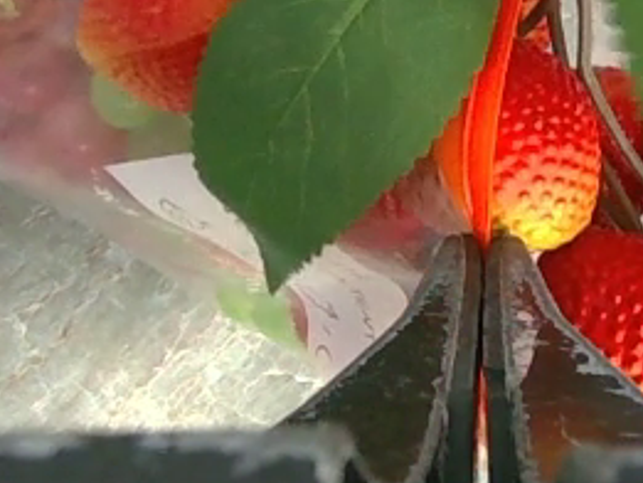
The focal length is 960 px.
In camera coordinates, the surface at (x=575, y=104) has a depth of 147 millimeters.
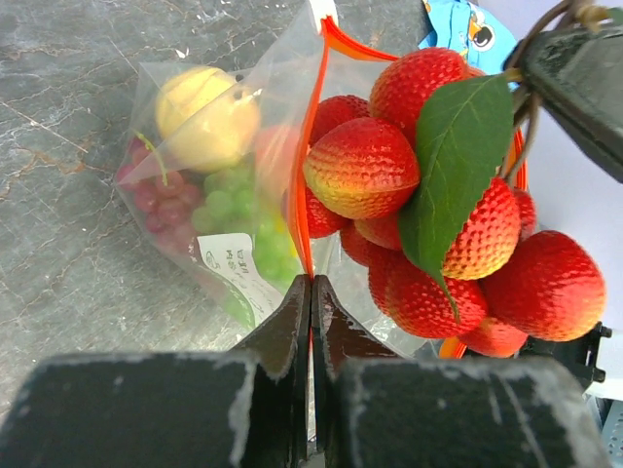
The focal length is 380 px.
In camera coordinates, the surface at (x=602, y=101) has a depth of 128 millimeters.
